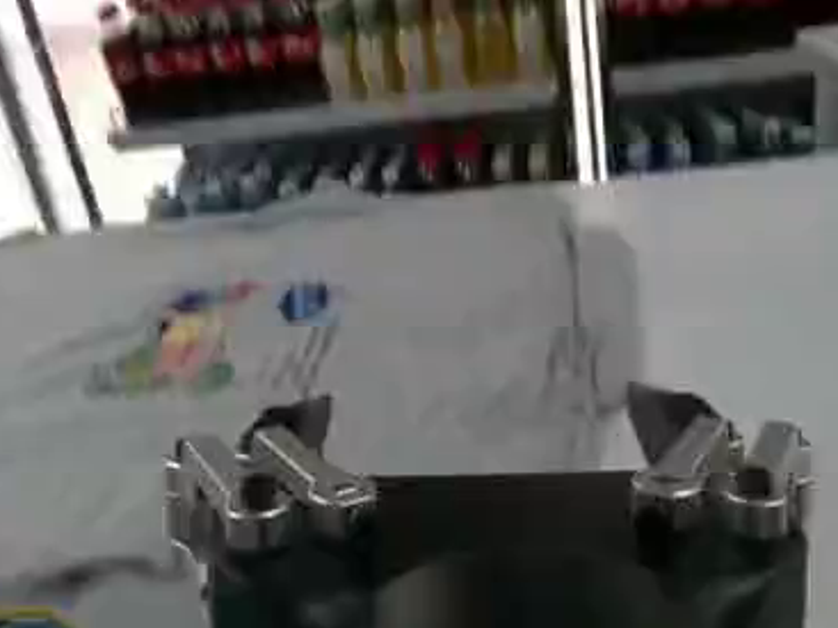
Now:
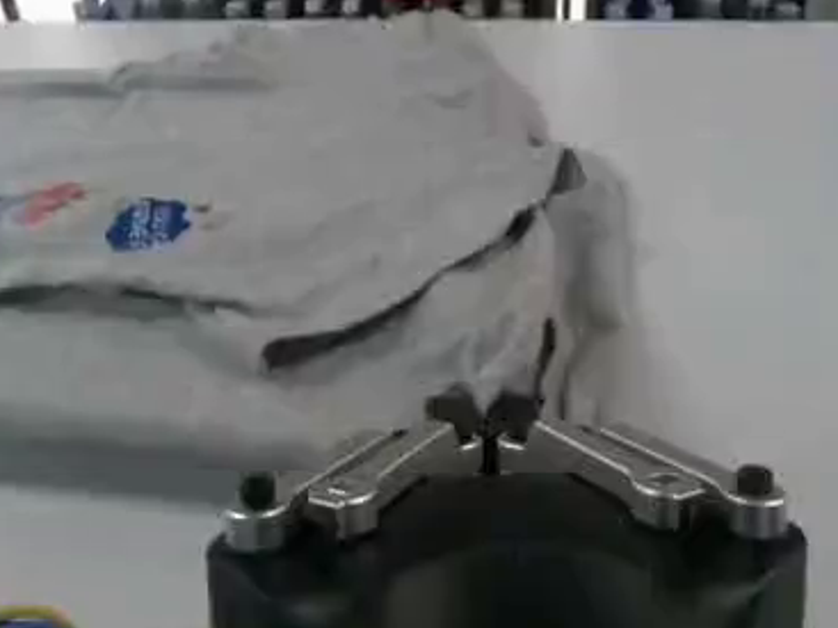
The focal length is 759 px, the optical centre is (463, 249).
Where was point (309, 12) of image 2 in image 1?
[353, 184]
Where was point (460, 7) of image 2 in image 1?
[490, 166]
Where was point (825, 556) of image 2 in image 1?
hidden
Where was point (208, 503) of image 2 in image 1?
hidden
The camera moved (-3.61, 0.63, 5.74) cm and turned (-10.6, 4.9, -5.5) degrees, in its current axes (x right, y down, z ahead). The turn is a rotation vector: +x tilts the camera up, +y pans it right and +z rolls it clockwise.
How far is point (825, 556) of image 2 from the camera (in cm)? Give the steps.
Same point in image 1: hidden, so can't triangulate
Depth ≈ 20.8 cm
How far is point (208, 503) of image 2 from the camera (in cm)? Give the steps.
Same point in image 1: hidden, so can't triangulate
Depth ≈ 22.5 cm
